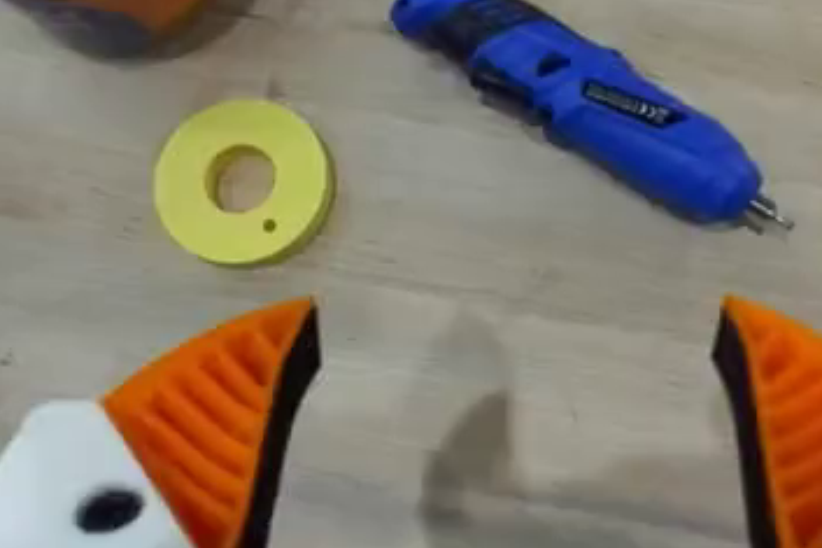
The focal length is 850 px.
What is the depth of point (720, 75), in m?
0.453
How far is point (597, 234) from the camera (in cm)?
43.7
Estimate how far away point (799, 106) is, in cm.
44.8
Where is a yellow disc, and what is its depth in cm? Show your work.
Position in the image: (252, 236)
Edge pixels: (154, 183), (331, 183)
Apparent size = 331 − 154 = 177 px
Physical size ≈ 9.1 cm
Depth = focal length × physical size / apparent size = 850 × 9.1 / 177 = 43.7 cm
